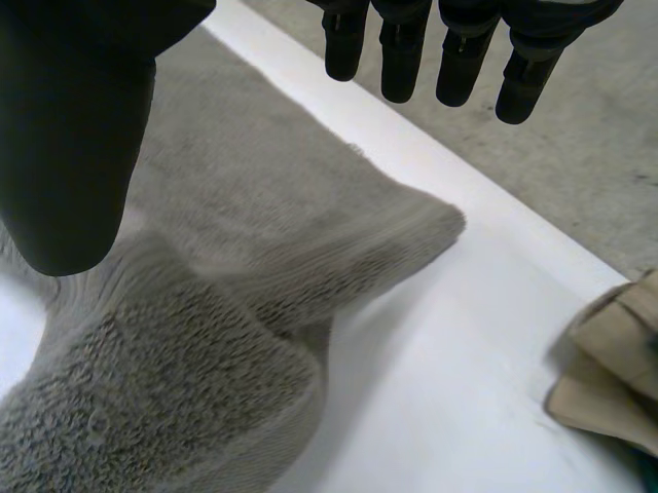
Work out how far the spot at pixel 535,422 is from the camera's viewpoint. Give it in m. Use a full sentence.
From the lens, the spot at pixel 535,422 is about 0.238 metres away.
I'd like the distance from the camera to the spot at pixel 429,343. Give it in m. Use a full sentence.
The camera is separated from the spot at pixel 429,343 by 0.253 metres.
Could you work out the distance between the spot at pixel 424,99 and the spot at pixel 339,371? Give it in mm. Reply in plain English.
Straight-line distance, the spot at pixel 424,99 to the spot at pixel 339,371: 496 millimetres.
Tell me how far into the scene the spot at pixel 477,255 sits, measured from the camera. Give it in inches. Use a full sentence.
From where the picture was taken, the spot at pixel 477,255 is about 14.4 inches away.
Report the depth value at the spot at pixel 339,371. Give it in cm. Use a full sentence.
In camera coordinates, the spot at pixel 339,371 has a depth of 21.3 centimetres.
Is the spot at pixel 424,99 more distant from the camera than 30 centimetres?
Yes
